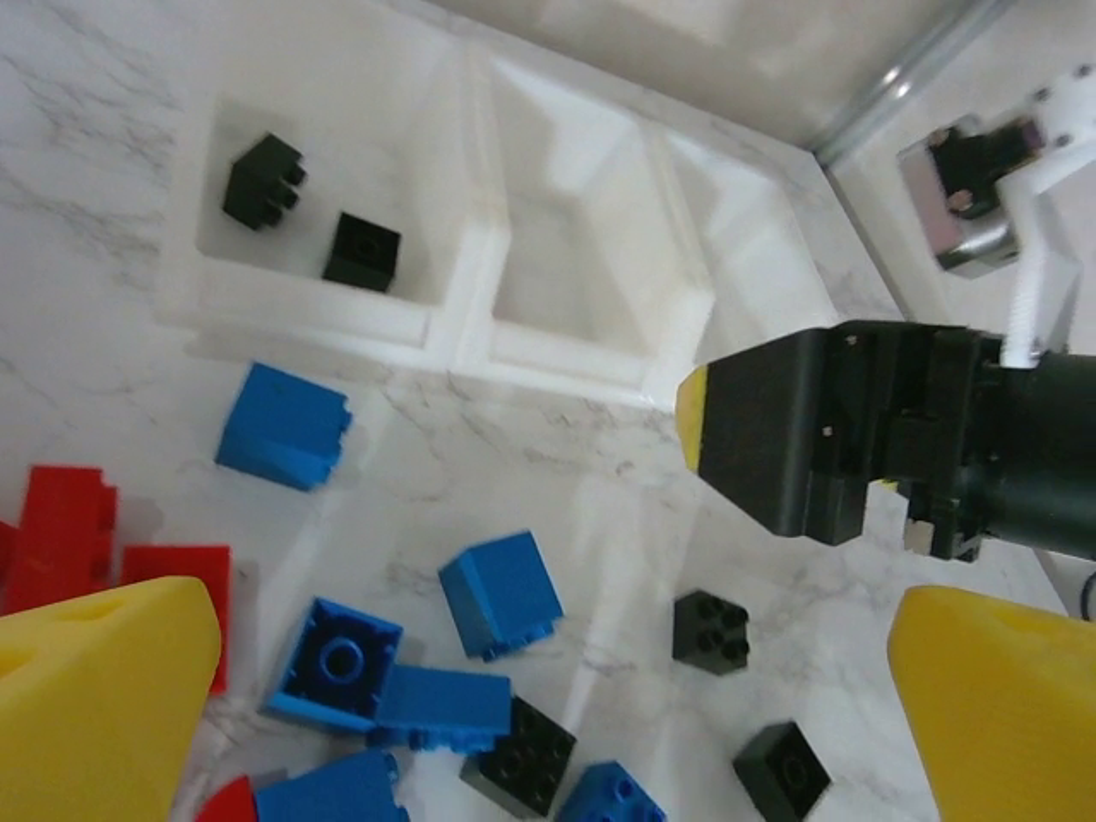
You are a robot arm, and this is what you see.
<question>If I push the small black block at (781, 774) from its left side, will it move toward the centre or away from the centre of the photo?
A) away from the centre B) toward the centre</question>
<answer>A) away from the centre</answer>
<question>Which would be the incorrect pick if the instruction was 'take the one on the left in this view', the small black block at (781, 774) or the blue lego at (286, 423)?
A) the blue lego B) the small black block</question>
<answer>B) the small black block</answer>
<question>In a coordinate system for this image where y increases upward, would the blue lego at (286, 423) get a higher y value than the blue brick at (336, 675)?
A) no B) yes</question>
<answer>B) yes</answer>
